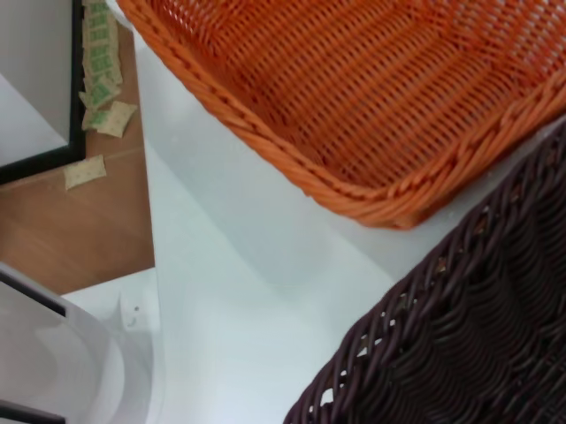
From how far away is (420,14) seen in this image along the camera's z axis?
0.38 metres

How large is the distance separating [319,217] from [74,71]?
1.61 meters

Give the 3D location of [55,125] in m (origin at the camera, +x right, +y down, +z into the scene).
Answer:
(-0.644, -0.241, 1.489)

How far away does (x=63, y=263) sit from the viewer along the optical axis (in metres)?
1.33

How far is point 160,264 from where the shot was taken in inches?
13.25

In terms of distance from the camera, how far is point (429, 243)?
0.31m

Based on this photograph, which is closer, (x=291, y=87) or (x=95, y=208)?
(x=291, y=87)

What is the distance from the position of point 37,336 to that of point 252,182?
1.503 ft

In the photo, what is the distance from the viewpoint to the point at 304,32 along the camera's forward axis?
0.40 m

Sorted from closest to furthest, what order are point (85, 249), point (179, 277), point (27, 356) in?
point (179, 277) < point (27, 356) < point (85, 249)

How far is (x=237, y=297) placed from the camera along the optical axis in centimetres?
31.4

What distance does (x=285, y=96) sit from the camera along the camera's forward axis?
1.232ft

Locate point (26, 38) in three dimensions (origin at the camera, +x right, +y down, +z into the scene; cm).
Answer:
(-71.8, -47.9, 147.7)

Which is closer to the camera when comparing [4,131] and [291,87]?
[291,87]

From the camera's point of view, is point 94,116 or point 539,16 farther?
point 94,116

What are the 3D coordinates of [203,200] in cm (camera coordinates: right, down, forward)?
(-5.6, -0.9, 35.2)

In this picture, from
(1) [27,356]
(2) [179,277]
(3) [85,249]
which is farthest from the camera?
(3) [85,249]

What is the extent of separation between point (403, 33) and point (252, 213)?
6.62 inches

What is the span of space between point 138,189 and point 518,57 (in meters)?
1.18

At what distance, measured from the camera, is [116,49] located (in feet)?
5.82

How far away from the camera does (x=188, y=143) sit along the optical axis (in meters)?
0.38

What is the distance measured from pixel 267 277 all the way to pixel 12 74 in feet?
4.24

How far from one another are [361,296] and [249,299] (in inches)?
2.54
